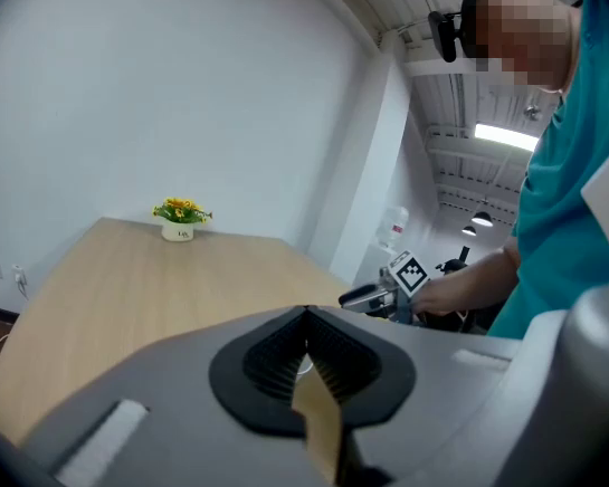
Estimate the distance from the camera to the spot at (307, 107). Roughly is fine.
About 834 millimetres.
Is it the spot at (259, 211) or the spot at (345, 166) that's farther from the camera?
The spot at (345, 166).
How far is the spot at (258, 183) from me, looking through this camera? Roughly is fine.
About 867 millimetres.
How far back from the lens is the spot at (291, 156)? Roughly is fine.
About 919 millimetres.
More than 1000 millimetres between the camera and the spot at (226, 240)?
No.
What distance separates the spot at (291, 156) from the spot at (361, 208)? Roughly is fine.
About 621 millimetres.
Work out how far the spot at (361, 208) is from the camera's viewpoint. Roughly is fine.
About 1186 millimetres.
